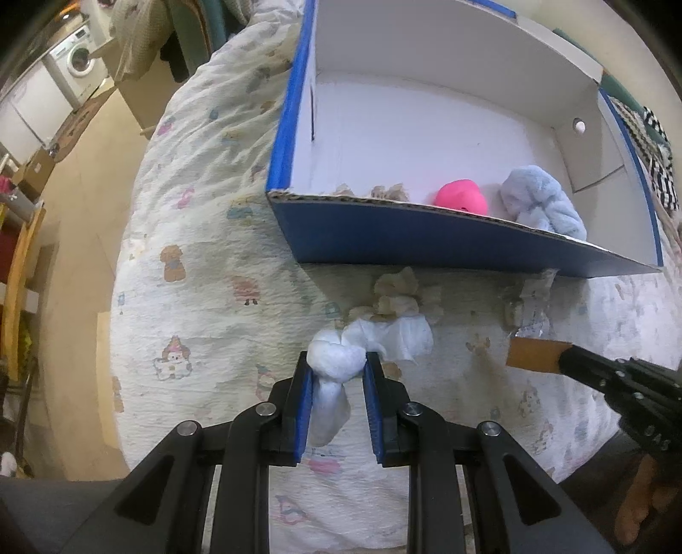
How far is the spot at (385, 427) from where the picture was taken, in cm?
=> 7.2cm
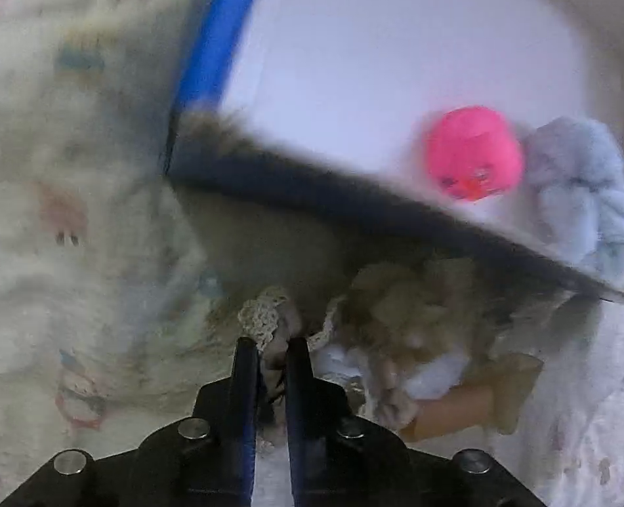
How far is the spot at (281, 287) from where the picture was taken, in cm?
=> 15.6cm
